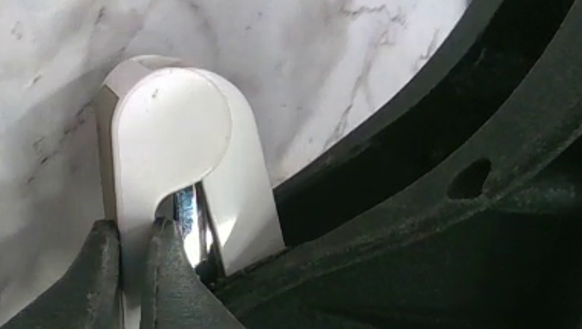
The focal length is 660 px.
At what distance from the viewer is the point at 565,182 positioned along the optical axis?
0.406ft

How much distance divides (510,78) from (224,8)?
8.6cm

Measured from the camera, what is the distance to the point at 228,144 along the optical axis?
5.76 inches

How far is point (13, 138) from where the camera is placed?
5.58 inches

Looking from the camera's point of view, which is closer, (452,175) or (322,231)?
(452,175)

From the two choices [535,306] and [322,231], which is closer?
[535,306]

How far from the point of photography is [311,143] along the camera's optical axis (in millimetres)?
258

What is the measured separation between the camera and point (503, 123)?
0.419ft

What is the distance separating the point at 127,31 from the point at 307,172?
59 millimetres

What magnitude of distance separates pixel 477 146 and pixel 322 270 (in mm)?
38

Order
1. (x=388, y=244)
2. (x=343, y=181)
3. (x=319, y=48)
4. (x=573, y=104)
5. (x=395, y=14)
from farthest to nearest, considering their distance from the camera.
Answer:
(x=395, y=14)
(x=319, y=48)
(x=343, y=181)
(x=388, y=244)
(x=573, y=104)

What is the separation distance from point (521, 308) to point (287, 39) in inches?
4.97

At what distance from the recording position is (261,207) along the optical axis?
15.5 cm

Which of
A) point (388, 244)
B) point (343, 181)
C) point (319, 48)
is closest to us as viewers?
point (388, 244)

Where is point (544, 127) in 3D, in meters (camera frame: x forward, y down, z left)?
(0.119, -0.006, -0.041)

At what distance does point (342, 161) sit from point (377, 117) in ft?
0.049

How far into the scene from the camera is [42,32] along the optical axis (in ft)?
0.474

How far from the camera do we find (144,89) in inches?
5.24

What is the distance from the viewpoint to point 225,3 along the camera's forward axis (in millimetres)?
202

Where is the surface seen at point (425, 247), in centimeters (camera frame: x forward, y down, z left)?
(13.5, 1.6, -2.5)

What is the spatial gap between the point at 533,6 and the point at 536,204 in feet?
0.167

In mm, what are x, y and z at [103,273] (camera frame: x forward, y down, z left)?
(105, 18, 31)

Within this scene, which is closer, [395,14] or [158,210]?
[158,210]
